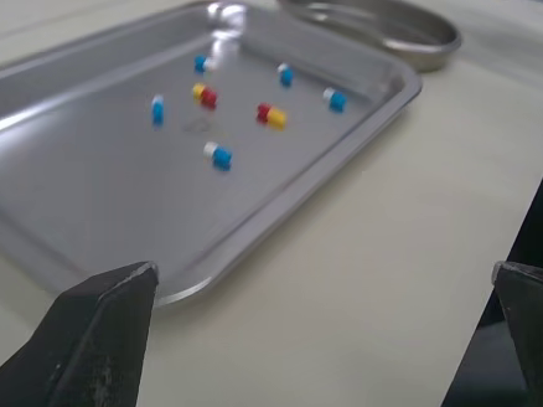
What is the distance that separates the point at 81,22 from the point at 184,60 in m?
0.10

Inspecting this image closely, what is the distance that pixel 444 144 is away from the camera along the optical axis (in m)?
0.34

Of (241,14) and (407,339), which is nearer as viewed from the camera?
(407,339)

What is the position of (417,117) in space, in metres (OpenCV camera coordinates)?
(0.107, -0.063, 0.361)

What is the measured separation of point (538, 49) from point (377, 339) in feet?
1.41

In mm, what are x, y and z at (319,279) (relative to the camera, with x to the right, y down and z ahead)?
(23, 36, 231)

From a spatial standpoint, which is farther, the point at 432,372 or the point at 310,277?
the point at 310,277

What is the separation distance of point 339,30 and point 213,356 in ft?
1.10

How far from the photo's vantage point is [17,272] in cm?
20.9

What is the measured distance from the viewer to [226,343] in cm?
19.8

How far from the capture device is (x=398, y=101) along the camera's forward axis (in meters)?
0.33

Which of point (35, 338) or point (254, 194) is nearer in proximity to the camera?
point (35, 338)

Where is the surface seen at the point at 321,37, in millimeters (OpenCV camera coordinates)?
(41, -135, 408)

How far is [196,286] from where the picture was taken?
189mm

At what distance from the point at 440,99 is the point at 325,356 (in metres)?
0.26

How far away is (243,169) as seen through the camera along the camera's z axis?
28.7 centimetres

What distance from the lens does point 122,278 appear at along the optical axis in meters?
0.08

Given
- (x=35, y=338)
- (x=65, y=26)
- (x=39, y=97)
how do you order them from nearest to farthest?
(x=35, y=338)
(x=39, y=97)
(x=65, y=26)

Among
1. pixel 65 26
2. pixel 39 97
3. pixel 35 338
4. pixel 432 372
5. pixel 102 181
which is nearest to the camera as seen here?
pixel 35 338

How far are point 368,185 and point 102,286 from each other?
0.751 ft

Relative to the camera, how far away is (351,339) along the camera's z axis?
0.21 metres

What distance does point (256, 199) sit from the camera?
0.876 ft

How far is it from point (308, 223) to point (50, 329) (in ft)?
0.65
